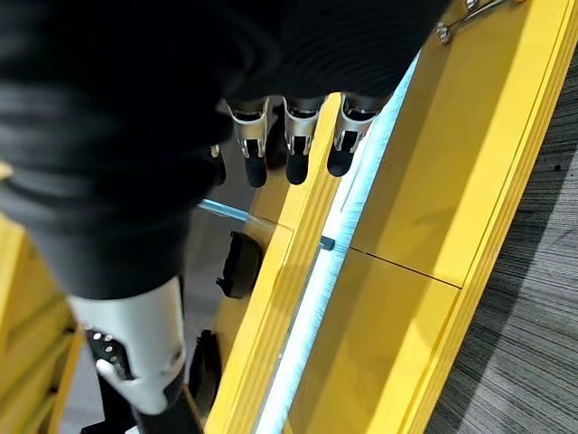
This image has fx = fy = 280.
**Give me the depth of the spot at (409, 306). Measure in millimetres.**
About 587 millimetres.

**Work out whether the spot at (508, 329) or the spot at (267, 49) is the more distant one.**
The spot at (508, 329) is the more distant one.

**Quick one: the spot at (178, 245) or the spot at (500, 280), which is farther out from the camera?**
The spot at (500, 280), it's more distant.

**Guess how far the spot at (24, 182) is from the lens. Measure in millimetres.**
Somewhere near 59 millimetres.

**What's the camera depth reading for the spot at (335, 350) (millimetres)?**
Depth: 789 millimetres.

